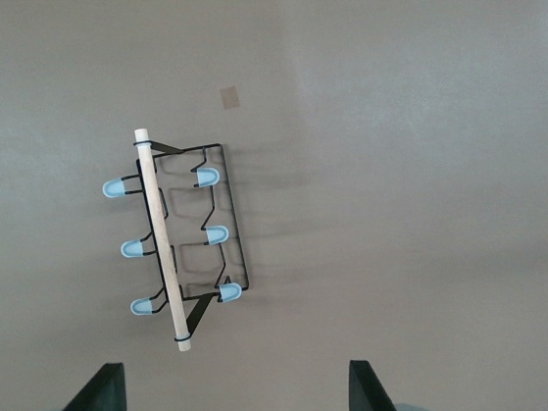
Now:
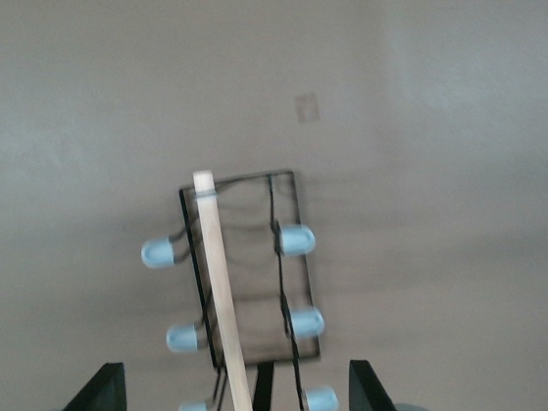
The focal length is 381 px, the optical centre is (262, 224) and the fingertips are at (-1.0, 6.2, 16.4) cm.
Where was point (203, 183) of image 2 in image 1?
[140, 136]
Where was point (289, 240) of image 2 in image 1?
[203, 176]
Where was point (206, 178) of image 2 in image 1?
[143, 132]
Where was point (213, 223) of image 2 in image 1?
[147, 161]
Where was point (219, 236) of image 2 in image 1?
[152, 171]
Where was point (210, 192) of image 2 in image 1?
[145, 141]
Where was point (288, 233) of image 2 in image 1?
[202, 171]
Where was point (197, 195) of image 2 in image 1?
[137, 144]
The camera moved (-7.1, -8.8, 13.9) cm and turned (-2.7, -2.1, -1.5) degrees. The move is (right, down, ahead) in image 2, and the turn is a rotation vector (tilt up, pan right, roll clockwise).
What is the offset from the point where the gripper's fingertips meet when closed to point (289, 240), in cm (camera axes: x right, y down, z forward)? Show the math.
Match in image 1: (203, 176)
Lens distortion: small
Corrected for the turn = (203, 176) rotated by (2.7, 2.1, 1.5) degrees = (218, 157)
Disparity in y = 157 - 240 = -83 px
Pixels from centre = 157 - 224 = -67 px
Depth = (focal length · move down - pixels from centre · move ahead) / disparity = (381 · (-8.8) - (-67) · 13.9) / (-83) = (-3352.8 - (-931.3)) / (-83) = -2421.5 / (-83) = 29.2 cm
Right of the camera = (x - centre x) · depth / focal length = (289 - 262) · 29.2 / 381 = 2.1 cm
Down from the camera = (y - centre y) · depth / focal length = (240 - 224) · 29.2 / 381 = 1.2 cm
Offset = (right, down, depth) - fingertips = (2.1, 1.2, 29.2) - (-1.0, 6.2, 16.4) = (3.1, -5.0, 12.8) cm
Between the fingers? no
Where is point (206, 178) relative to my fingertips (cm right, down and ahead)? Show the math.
Match in image 1: (143, 132)
Lens distortion: small
Corrected for the turn = (143, 132) rotated by (2.7, 2.1, 1.5) degrees = (159, 111)
Disparity in y = 111 - 178 = -67 px
Pixels from centre = 111 - 224 = -113 px
Depth = (focal length · move down - pixels from centre · move ahead) / disparity = (381 · (-8.8) - (-113) · 13.9) / (-67) = (-3352.8 - (-1570.7)) / (-67) = -1782.1 / (-67) = 26.6 cm
Right of the camera = (x - centre x) · depth / focal length = (206 - 262) · 26.6 / 381 = -3.9 cm
Down from the camera = (y - centre y) · depth / focal length = (178 - 224) · 26.6 / 381 = -3.2 cm
Offset = (right, down, depth) - fingertips = (-3.9, -3.2, 26.6) - (-1.0, 6.2, 16.4) = (-2.9, -9.4, 10.2) cm
Between the fingers? no
